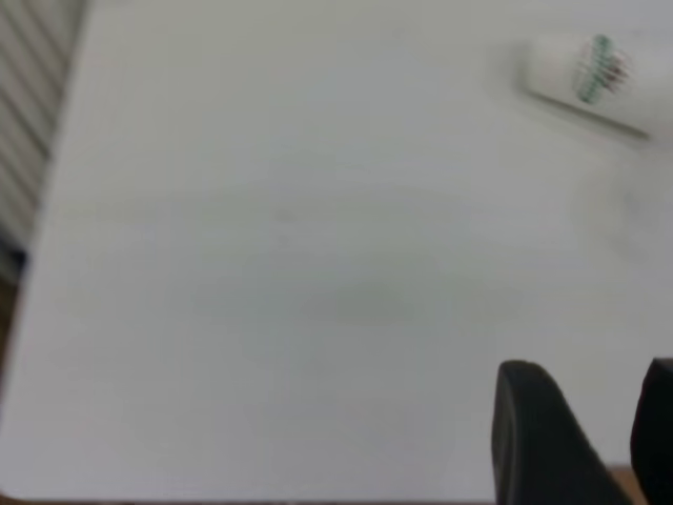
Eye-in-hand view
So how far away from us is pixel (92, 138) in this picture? About 62.5 cm
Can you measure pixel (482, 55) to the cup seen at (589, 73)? About 11.6 cm
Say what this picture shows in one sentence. A mostly bare white tabletop is seen from above, with a white cylindrical object bearing a green design near the top right and dark gripper fingers at the bottom right.
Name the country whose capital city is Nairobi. Kenya
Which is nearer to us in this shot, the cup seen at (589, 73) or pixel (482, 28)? The cup seen at (589, 73)
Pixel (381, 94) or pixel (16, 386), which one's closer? Pixel (16, 386)
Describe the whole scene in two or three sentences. A smooth white surface fills most of the view, with a white, cup-like object with a green mark lying at the upper right. Two black gripper fingers reach in from the lower right corner. A ridged grey surface shows at the upper left, and strips of brown are visible along the bottom edge.
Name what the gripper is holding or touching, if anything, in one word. Nothing
